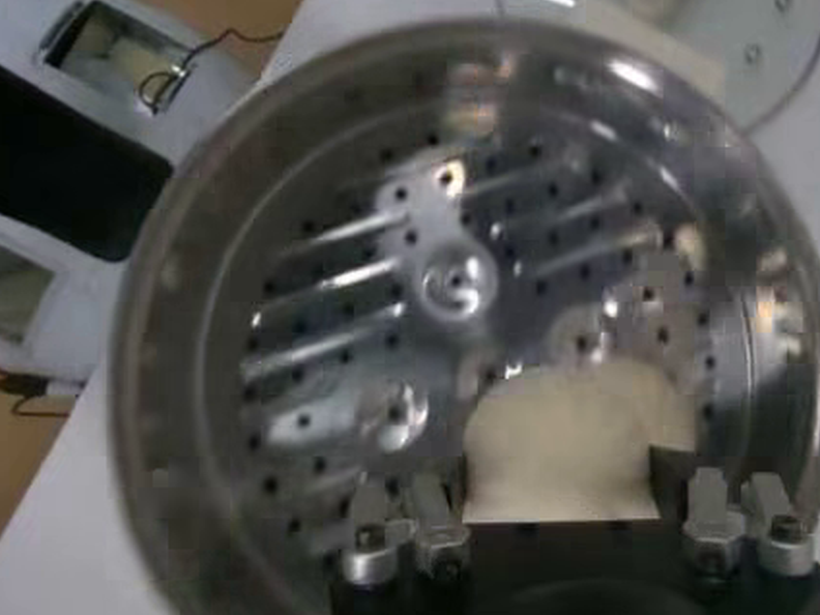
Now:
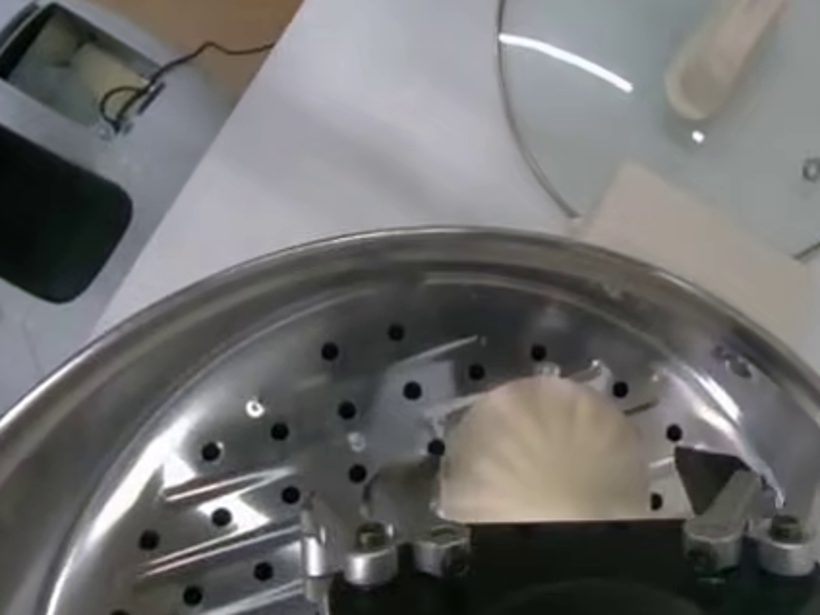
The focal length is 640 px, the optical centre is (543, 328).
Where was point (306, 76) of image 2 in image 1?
[339, 1]
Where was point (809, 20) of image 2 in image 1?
out of view
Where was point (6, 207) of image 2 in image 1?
[71, 173]
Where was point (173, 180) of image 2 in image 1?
hidden
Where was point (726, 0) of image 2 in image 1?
out of view
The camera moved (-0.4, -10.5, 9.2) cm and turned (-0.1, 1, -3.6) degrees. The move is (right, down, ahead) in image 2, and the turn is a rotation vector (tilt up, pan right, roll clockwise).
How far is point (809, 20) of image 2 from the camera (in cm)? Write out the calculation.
Match in image 1: out of view, so can't triangulate
Depth ≈ 41.3 cm
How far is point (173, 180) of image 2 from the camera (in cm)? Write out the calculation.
Match in image 1: hidden, so can't triangulate
Depth ≈ 85.2 cm
